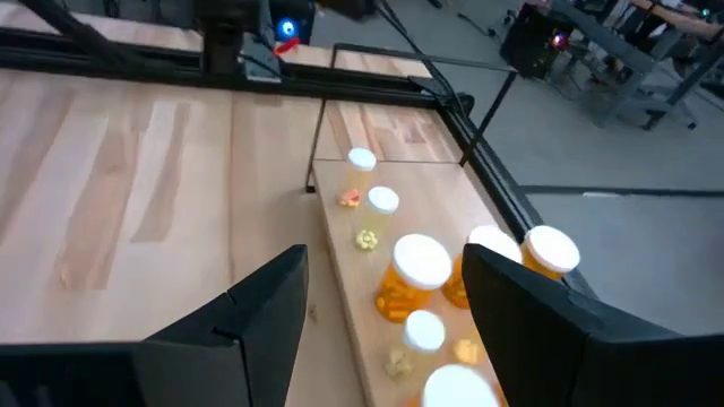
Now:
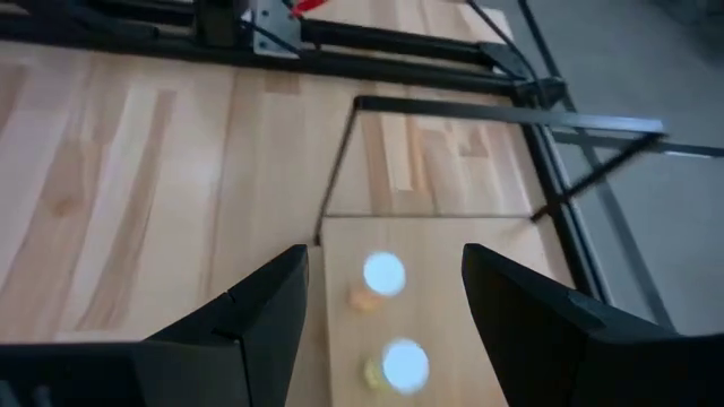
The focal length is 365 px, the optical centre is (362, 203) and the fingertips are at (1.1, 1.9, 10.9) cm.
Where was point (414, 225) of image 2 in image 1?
[377, 165]
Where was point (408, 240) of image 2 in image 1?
[374, 173]
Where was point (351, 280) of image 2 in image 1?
[337, 193]
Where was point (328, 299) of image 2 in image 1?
[324, 205]
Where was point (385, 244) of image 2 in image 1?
[358, 175]
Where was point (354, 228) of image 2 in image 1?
[335, 166]
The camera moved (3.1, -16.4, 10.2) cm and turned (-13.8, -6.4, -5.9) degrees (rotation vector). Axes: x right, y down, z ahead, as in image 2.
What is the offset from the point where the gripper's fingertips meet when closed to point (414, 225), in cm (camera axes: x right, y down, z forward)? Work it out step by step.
In image 1: (377, 165)
Lens distortion: small
With the camera's turn undone = (377, 165) rotated by (13.8, 6.4, 5.9) degrees = (429, 75)
Shift in y = 75 - 225 = -150 px
Pixels from centre = 75 - 203 = -128 px
Depth = (focal length * move down - pixels from centre * move ahead) / shift = (365 * (-16.4) - (-128) * 10.2) / (-150) = (-5986 - (-1305.6)) / (-150) = -4680.4 / (-150) = 31.2 cm
Right of the camera = (x - centre x) * depth / focal length = (414 - 362) * 31.2 / 365 = 4.4 cm
Down from the camera = (y - centre y) * depth / focal length = (225 - 203) * 31.2 / 365 = 1.9 cm
Offset = (right, down, depth) - fingertips = (4.4, 1.9, 31.2) - (1.1, 1.9, 10.9) = (3.3, 0.0, 20.3) cm
Is that point where the fingertips would close? no
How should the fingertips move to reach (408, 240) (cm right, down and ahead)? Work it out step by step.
In image 1: (374, 173)
Lens distortion: small
With the camera's turn undone = (374, 173) rotated by (13.8, 6.4, 5.9) degrees = (425, 84)
Shift in y = 84 - 240 = -156 px
Pixels from centre = 84 - 203 = -119 px
Depth = (focal length * move down - pixels from centre * move ahead) / shift = (365 * (-16.4) - (-119) * 10.2) / (-156) = (-5986 - (-1213.8)) / (-156) = -4772.2 / (-156) = 30.6 cm
Right of the camera = (x - centre x) * depth / focal length = (408 - 362) * 30.6 / 365 = 3.9 cm
Down from the camera = (y - centre y) * depth / focal length = (240 - 203) * 30.6 / 365 = 3.1 cm
Offset = (right, down, depth) - fingertips = (3.9, 3.1, 30.6) - (1.1, 1.9, 10.9) = (2.8, 1.2, 19.7) cm
Is that point where the fingertips would close? no
